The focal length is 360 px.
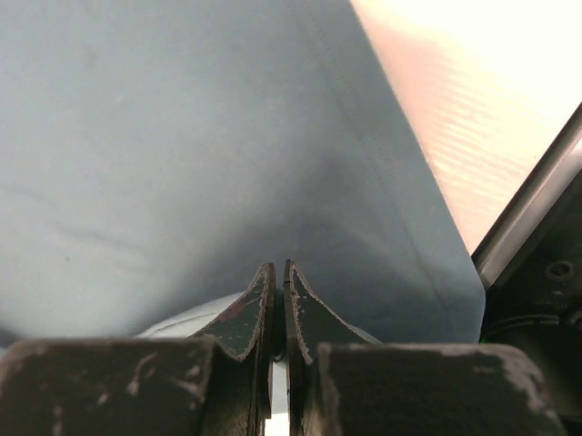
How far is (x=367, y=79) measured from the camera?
0.517 ft

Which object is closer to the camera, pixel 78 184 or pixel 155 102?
pixel 155 102

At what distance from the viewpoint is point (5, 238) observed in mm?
302

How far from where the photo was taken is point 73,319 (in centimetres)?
32.3

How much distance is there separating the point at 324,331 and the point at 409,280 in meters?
0.129

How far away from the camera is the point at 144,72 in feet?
0.626

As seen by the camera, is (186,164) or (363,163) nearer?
(363,163)

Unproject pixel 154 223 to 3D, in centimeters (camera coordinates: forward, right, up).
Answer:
(23.8, -9.1, -0.2)

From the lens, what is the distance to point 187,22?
0.564 ft

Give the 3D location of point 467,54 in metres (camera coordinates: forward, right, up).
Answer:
(0.142, 0.071, 0.067)

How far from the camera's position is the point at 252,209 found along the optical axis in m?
0.207

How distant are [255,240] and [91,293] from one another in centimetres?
17.4

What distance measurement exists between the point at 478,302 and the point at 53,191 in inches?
11.32

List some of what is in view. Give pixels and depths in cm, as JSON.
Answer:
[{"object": "cloth", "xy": [200, 136], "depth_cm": 19.8}]

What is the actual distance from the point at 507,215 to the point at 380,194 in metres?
0.059

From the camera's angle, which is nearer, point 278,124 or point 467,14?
point 467,14

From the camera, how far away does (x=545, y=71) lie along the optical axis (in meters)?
0.137

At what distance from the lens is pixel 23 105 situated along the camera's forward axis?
22.9 centimetres
